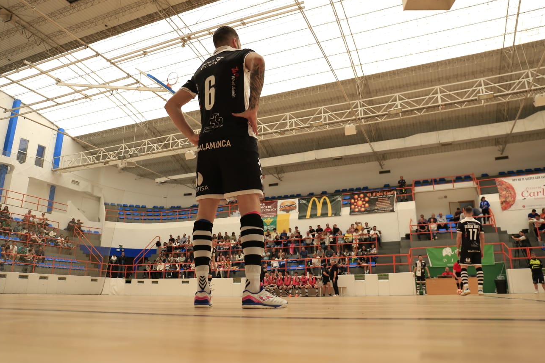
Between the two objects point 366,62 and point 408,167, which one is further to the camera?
point 408,167

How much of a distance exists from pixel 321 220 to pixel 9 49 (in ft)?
46.6

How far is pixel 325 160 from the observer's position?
68.7ft

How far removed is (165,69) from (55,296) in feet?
39.1

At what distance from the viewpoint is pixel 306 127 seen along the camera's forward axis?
15.6 metres

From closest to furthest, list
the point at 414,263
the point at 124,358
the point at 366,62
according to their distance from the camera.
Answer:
the point at 124,358 < the point at 414,263 < the point at 366,62

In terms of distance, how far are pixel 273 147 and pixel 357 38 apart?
8327 millimetres

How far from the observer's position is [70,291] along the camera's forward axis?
1390cm

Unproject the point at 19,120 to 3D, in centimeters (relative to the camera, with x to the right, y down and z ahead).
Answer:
(-1239, -297, 1881)

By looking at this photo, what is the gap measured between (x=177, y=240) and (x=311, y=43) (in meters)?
11.0

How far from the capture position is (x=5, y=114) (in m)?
18.0

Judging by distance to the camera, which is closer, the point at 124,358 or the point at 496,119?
the point at 124,358

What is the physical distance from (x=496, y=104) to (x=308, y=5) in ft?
31.8

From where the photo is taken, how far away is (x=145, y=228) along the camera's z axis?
68.5 ft

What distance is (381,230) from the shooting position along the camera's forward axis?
1650 centimetres

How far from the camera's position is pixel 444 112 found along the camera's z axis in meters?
17.4

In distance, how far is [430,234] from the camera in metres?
13.8

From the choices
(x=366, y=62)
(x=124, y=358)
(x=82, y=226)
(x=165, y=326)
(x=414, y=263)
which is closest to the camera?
(x=124, y=358)

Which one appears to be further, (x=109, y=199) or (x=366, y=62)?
(x=109, y=199)

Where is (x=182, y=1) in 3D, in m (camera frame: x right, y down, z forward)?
(-2.89, -5.79, 12.38)

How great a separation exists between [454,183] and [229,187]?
1689 centimetres

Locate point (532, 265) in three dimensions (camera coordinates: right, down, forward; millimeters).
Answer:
(6643, 2151, 9805)

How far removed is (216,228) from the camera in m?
19.4
